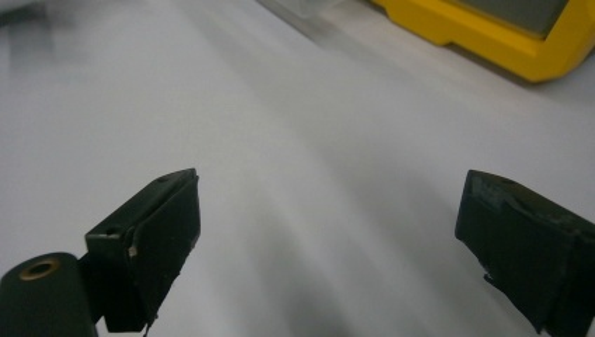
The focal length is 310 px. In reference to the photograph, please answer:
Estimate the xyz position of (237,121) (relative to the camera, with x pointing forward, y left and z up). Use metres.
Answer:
(0.204, 0.039, 0.032)

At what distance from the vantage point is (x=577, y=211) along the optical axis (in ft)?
0.469

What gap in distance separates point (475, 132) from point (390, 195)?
67 mm

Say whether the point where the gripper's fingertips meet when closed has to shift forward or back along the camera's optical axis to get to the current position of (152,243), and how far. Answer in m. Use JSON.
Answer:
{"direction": "back", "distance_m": 0.045}

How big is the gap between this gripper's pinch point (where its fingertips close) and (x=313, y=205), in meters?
0.051

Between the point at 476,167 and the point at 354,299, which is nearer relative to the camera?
the point at 354,299

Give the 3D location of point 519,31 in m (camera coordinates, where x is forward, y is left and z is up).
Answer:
(0.181, -0.134, 0.082)

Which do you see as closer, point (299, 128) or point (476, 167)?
point (476, 167)

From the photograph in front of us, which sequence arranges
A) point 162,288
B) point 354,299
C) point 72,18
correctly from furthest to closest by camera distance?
point 72,18 > point 354,299 > point 162,288

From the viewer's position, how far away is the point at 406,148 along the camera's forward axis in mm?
176

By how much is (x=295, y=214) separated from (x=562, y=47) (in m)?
0.165

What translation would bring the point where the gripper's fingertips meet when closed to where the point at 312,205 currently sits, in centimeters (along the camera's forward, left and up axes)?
(5.0, 0.1, -1.1)

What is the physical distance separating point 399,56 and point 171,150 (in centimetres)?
17.4

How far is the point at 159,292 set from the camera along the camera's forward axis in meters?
0.070

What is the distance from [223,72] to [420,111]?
0.484ft

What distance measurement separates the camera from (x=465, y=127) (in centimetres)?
18.0

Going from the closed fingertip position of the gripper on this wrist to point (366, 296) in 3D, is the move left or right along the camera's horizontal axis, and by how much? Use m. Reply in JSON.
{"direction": "right", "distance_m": 0.022}

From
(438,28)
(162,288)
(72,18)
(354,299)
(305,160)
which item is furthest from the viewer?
(72,18)

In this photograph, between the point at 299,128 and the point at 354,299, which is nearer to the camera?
the point at 354,299

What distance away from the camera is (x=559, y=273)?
0.061 meters

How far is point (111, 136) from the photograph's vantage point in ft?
0.688

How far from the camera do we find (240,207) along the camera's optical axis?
0.545 ft

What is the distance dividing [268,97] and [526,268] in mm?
178

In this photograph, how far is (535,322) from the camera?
0.066 m

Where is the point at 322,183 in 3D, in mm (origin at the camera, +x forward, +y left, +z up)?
(169, -14, -8)

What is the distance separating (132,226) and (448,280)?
0.128 m

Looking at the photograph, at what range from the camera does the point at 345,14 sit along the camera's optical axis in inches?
10.42
